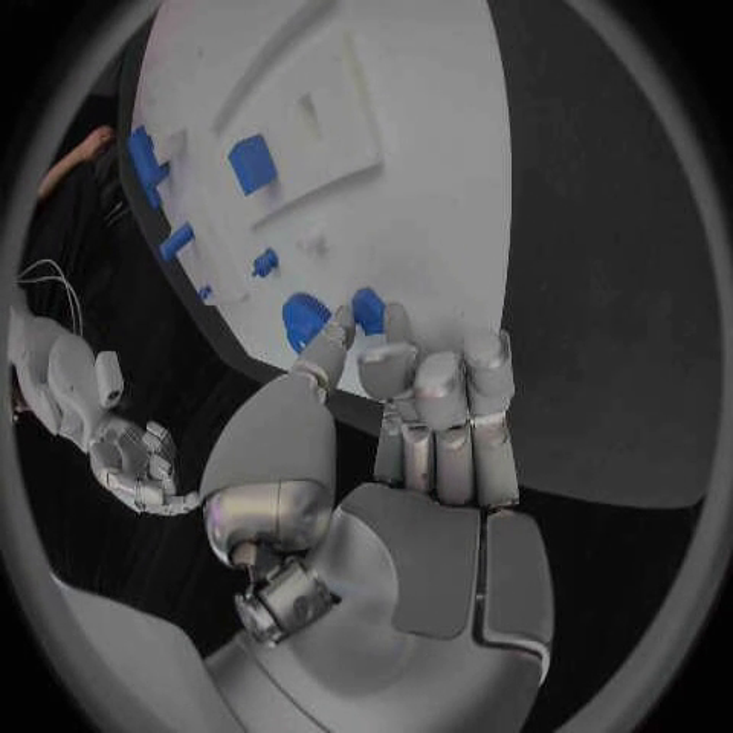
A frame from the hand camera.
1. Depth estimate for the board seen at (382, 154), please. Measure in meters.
0.074 metres.
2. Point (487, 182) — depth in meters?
0.066 metres.
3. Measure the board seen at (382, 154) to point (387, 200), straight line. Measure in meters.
0.019 metres.
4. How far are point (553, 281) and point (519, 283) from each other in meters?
0.019 metres.
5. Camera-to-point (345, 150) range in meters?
0.071 metres.
